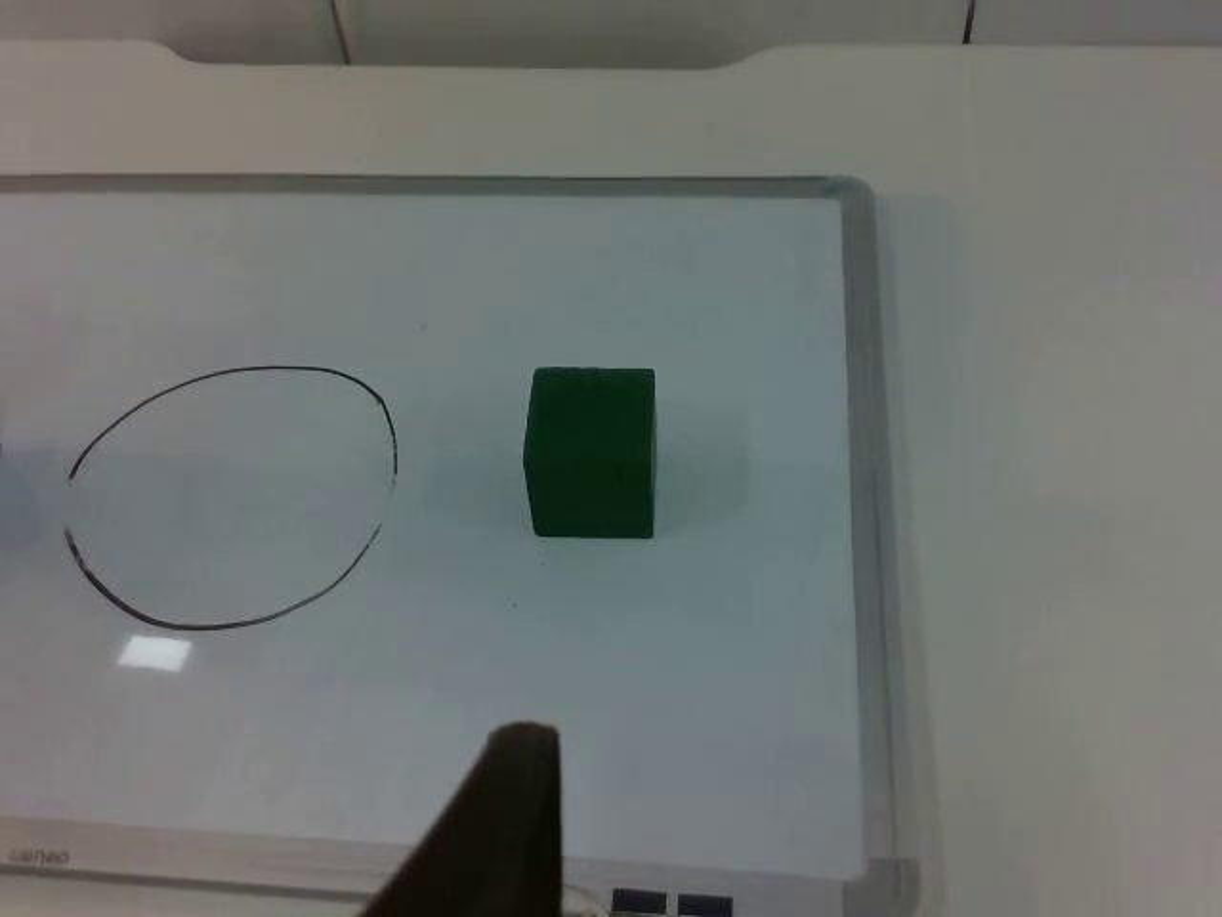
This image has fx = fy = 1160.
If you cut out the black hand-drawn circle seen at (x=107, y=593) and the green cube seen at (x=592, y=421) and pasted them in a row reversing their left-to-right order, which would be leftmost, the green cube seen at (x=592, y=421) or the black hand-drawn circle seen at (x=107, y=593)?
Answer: the green cube
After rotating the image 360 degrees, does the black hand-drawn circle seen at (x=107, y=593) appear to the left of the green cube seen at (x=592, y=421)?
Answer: yes
